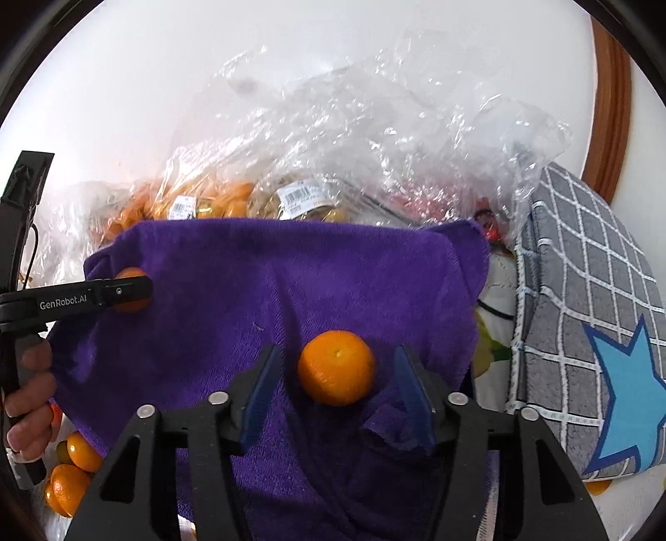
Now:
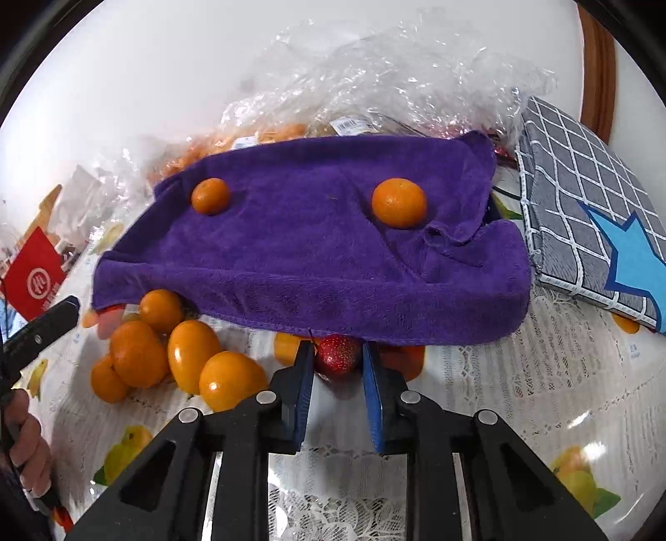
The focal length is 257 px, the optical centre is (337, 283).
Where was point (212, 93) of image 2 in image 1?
[163, 130]
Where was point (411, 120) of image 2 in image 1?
[382, 189]
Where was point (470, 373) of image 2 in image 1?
out of view
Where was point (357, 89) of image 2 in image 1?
[318, 142]
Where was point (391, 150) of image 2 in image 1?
[347, 247]
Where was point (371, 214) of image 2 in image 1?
[298, 378]
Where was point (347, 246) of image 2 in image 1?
[265, 423]
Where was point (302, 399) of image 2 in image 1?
on the gripper
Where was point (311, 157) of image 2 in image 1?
[246, 246]
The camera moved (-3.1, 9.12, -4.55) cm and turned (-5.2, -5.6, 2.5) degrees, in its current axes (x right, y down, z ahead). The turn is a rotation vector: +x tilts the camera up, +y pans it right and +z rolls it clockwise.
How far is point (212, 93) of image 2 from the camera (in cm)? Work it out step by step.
Same point in image 1: (163, 130)
Lens distortion: too large to triangulate
Depth ≈ 33.3 cm
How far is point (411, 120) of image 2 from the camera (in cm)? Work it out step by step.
Same point in image 1: (382, 189)
Lens distortion: too large to triangulate
Depth ≈ 25.8 cm
